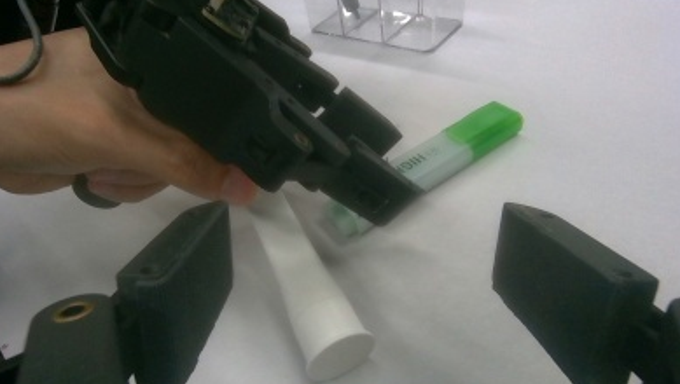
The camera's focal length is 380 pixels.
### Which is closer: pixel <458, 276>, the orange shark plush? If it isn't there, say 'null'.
null

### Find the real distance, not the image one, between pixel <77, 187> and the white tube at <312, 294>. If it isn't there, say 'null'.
12.1 centimeters

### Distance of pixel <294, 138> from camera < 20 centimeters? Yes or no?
yes

